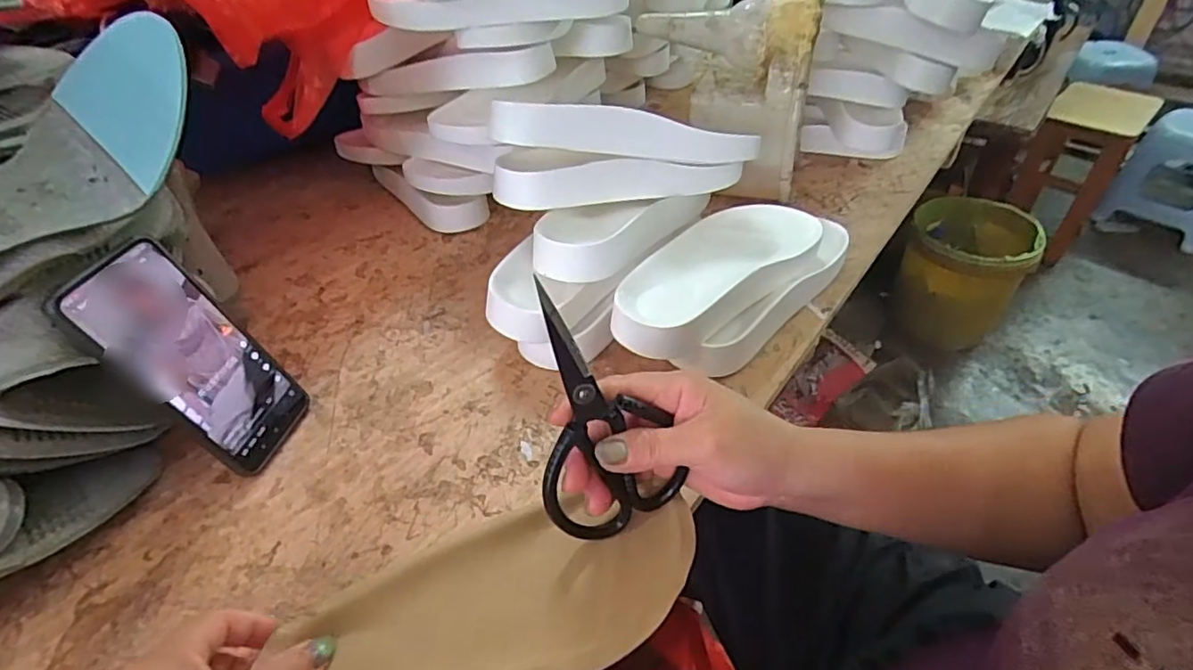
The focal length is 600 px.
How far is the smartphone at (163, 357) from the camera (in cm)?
40.5
